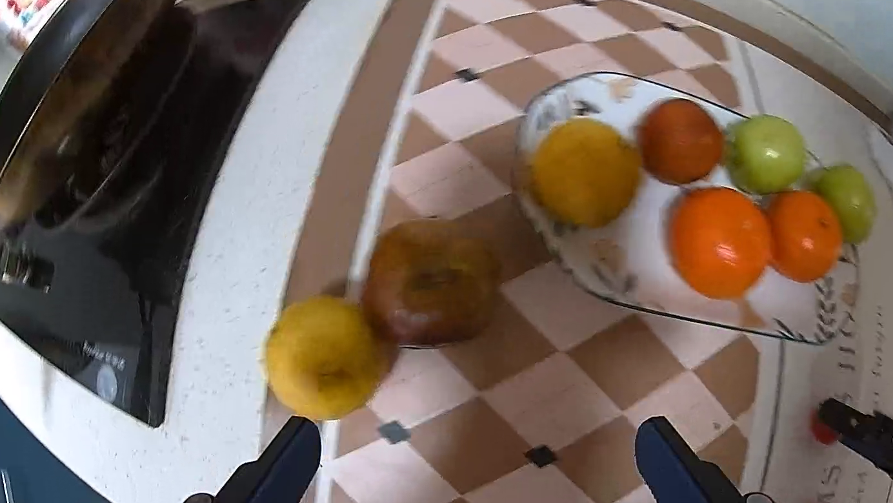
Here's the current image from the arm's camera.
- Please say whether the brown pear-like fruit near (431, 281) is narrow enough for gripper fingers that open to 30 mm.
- Nope.
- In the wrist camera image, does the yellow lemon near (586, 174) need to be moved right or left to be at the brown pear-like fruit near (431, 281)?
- Left.
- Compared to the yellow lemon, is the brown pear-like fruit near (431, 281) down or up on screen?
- Down.
